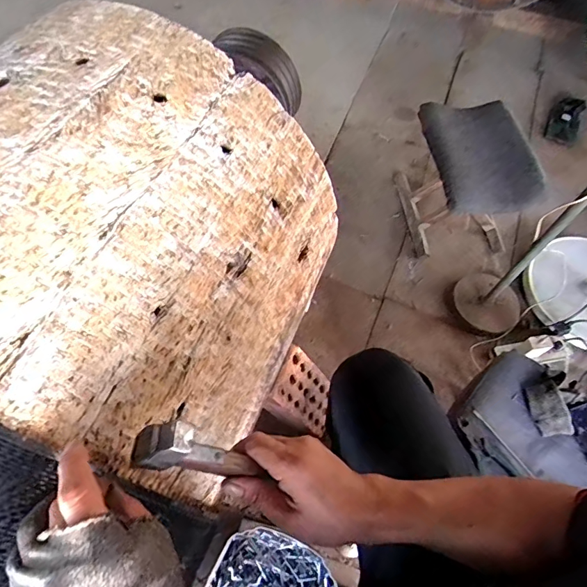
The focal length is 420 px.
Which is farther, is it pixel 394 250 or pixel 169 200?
pixel 394 250

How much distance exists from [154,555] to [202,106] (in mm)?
423

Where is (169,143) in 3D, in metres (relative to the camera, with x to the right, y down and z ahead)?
(-0.127, -0.154, 0.435)

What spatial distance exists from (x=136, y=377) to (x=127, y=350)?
1.00 inches

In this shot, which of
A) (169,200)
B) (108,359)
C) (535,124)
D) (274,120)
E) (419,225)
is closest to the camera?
(108,359)

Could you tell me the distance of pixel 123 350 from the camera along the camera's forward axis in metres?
0.37

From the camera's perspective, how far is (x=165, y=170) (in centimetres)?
42.5

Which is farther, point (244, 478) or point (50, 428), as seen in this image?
point (244, 478)

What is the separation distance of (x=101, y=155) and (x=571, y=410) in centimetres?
80.5

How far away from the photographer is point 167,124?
44.1cm

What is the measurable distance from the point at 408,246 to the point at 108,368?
96.1 cm

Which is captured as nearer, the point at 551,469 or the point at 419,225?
the point at 551,469

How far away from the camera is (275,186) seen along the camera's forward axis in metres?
0.51

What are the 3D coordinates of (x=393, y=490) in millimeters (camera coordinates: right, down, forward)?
(90, 178, 383)

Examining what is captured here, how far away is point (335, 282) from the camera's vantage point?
1.11 metres

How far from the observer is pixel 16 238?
352 mm

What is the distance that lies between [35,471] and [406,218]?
3.543ft

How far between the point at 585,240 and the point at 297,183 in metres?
0.97

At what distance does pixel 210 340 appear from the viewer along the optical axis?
0.43m

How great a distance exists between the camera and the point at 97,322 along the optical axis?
0.36m

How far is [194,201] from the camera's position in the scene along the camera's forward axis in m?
0.43

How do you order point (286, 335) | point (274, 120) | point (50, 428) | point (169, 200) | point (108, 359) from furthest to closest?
1. point (286, 335)
2. point (274, 120)
3. point (169, 200)
4. point (108, 359)
5. point (50, 428)

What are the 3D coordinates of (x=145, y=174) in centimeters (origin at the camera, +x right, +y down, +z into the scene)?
(-14.5, -11.7, 41.5)
